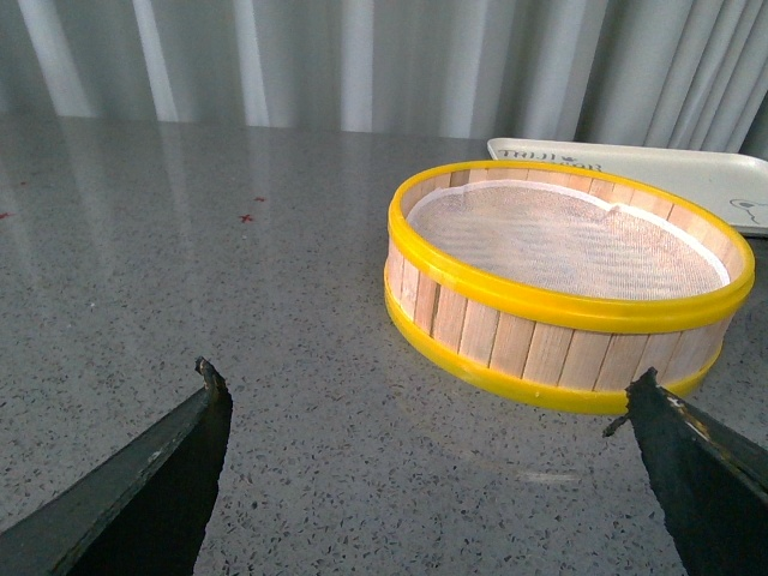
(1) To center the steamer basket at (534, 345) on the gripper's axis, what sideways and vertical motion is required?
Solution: right 6.6 cm, then down 7.0 cm
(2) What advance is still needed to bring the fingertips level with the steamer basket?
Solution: 11.5 cm
